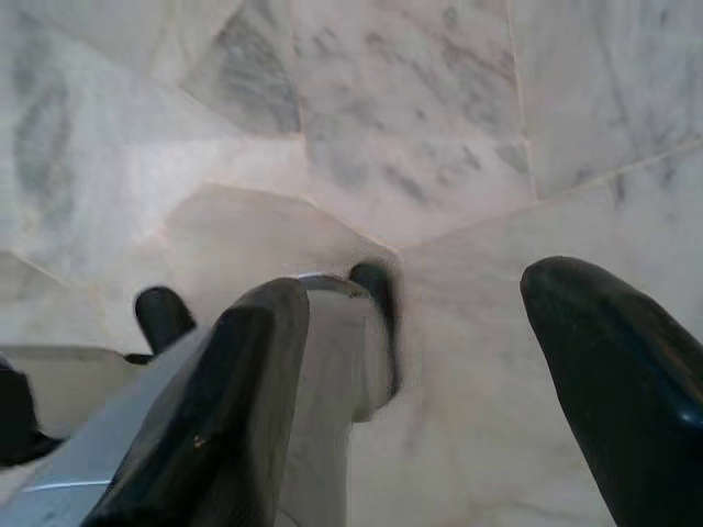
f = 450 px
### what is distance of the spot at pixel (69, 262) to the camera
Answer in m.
0.648

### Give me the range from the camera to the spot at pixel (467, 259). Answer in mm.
637

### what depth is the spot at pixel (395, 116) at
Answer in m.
0.631

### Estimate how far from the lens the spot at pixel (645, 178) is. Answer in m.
0.627

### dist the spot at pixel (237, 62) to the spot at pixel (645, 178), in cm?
60.6

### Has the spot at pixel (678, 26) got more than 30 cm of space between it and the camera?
yes

